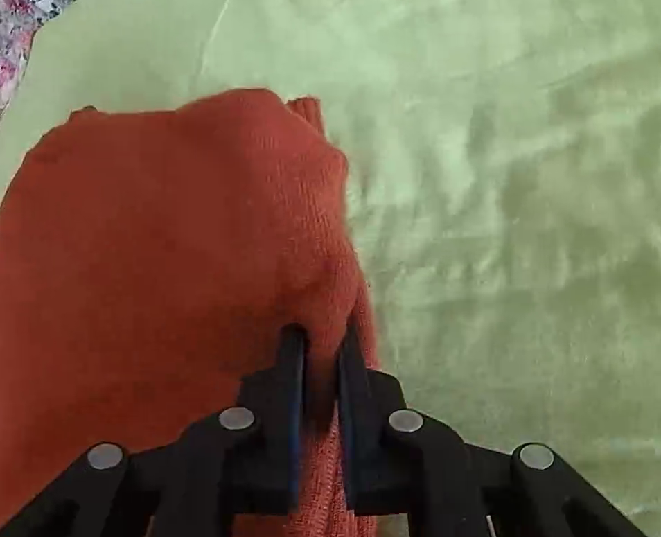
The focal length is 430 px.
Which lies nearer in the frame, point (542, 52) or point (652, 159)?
point (652, 159)

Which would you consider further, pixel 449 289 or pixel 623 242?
pixel 449 289

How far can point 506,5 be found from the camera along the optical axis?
5.87 inches

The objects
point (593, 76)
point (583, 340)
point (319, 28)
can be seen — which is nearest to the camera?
point (583, 340)

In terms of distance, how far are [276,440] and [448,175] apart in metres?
0.111

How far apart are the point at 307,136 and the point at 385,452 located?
0.098 metres

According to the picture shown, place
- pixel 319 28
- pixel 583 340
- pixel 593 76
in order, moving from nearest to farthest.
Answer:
pixel 583 340 → pixel 593 76 → pixel 319 28

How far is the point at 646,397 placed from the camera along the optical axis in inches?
3.35

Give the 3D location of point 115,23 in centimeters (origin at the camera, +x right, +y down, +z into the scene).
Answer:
(-19.5, -21.8, 30.3)

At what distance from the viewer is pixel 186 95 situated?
0.722 ft

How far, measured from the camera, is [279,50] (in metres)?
0.194

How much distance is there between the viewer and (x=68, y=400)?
130 mm

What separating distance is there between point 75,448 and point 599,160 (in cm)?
20.7

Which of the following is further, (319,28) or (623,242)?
(319,28)

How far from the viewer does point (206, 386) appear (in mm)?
119

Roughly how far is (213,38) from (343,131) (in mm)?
121

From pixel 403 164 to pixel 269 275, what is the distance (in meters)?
0.071

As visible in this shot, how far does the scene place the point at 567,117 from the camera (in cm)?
12.9

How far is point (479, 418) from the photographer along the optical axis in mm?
111

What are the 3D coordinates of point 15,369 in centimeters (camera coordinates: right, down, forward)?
(-13.4, 4.7, 14.3)

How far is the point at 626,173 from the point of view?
0.111m

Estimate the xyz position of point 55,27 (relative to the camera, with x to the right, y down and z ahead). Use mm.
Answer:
(-344, -292, 384)
